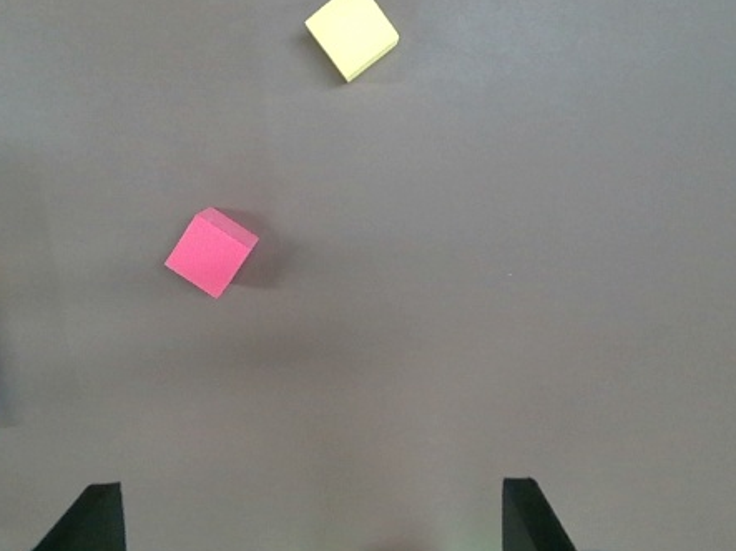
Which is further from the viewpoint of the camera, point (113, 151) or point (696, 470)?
point (696, 470)

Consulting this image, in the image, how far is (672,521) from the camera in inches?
29.10

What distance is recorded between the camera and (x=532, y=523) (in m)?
0.129

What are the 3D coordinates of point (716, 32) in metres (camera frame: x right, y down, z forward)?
(0.340, -0.238, 0.621)

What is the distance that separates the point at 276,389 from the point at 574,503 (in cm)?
36.0

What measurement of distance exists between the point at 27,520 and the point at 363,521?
38.9 cm

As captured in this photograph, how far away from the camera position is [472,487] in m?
0.729

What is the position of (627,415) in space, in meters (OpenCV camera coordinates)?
(0.283, 0.153, 0.710)

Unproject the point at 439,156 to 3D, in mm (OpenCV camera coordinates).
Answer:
(72, -120, 648)

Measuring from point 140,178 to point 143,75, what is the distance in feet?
0.337

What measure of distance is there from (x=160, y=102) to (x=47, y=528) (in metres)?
0.507

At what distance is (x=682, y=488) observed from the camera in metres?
0.730

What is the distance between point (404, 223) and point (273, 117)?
171 mm

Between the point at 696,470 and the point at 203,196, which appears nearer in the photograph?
the point at 203,196

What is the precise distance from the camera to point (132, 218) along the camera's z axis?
0.662m

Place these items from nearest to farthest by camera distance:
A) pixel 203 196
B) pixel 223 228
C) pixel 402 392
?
pixel 223 228 < pixel 203 196 < pixel 402 392

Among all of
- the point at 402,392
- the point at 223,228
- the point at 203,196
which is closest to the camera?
the point at 223,228

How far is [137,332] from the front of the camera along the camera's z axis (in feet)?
2.260

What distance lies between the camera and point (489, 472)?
72.5 centimetres

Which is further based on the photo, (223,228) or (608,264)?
(608,264)

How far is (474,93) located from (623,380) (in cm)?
34.7

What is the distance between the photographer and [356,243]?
668 mm

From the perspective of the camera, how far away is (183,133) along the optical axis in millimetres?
643
